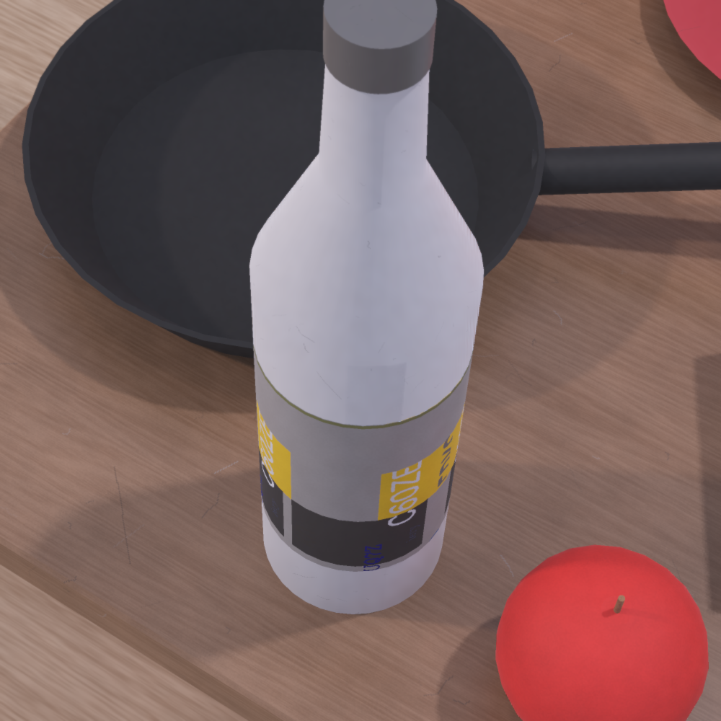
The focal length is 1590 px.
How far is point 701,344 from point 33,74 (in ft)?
4.575

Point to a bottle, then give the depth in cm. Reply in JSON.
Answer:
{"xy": [363, 327], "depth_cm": 48.6}

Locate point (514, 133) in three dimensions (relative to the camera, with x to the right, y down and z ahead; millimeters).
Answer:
(73, -107, 752)

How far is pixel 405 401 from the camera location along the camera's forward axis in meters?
0.516

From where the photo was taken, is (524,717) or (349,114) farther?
(524,717)

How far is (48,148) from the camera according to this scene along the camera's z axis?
73.7 centimetres

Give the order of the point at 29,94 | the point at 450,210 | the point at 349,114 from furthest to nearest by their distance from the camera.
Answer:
the point at 29,94 → the point at 450,210 → the point at 349,114

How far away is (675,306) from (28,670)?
3.203ft

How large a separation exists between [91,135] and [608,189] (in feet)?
0.820

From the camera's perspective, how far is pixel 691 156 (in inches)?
28.14

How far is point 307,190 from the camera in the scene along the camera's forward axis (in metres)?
0.476

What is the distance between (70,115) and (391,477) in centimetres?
29.6

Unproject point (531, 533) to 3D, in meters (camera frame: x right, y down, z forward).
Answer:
(0.072, 0.073, 0.672)

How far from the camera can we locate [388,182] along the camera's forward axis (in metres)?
0.455

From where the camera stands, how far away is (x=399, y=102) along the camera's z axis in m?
0.430

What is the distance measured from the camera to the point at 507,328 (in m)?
0.729

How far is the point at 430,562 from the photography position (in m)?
0.647

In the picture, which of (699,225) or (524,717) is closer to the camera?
(524,717)
